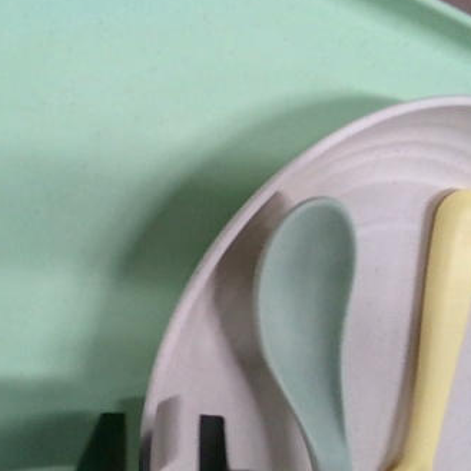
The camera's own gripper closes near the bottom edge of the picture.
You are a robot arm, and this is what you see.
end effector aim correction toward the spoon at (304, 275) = right: 4 cm; up: 6 cm
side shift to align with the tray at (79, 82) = left: 2 cm
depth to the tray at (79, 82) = 14 cm
